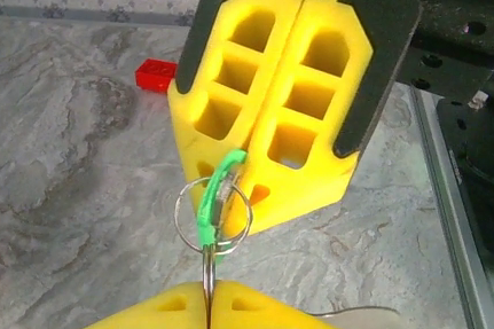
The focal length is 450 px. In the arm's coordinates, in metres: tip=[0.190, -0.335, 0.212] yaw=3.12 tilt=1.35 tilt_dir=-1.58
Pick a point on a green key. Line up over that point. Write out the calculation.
Green key: at (222, 193)
Spot straight below the gripper: below the image
Gap right in the image ≈ 0.004 m
Gap up in the image ≈ 0.026 m
Image right, in the arm's axes = (cos(yaw), sin(yaw)) = (cos(3.12), sin(3.12)) = (-1.000, 0.022)
Image up, in the arm's axes = (-sin(yaw), cos(yaw)) = (-0.022, -1.000)
Move = gap right × image right + gap up × image up = 0.004 × (-1.000, 0.022) + 0.026 × (-0.022, -1.000) = (-0.005, -0.026) m
New position = tip + move = (0.190, -0.335) + (-0.005, -0.026) = (0.185, -0.361) m
Length of the move = √((-0.005)² + (-0.026)²) = 0.026 m
Lined up to begin with (within 0.02 m)? 0.026 ≥ 0.02, so no
